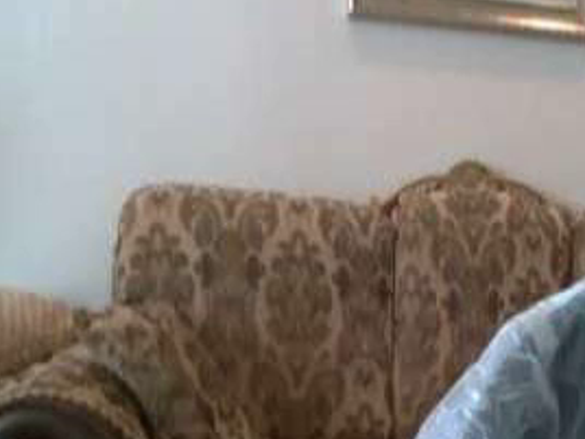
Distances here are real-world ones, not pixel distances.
Please give distance of the spot at [487, 27] from the spot at [459, 322].
Answer: 77 centimetres
Find the depth of the spot at [284, 287].
Answer: 196 centimetres
Which is the more distant of the spot at [267, 361] and the spot at [487, 27]?
Answer: the spot at [487, 27]
How far is the spot at [186, 9] from me, looking through this camera?
Answer: 228 centimetres
the depth at the spot at [247, 160]?
Answer: 229 centimetres
Tell me the distance from the camera to the spot at [459, 322].
Answer: 196 centimetres
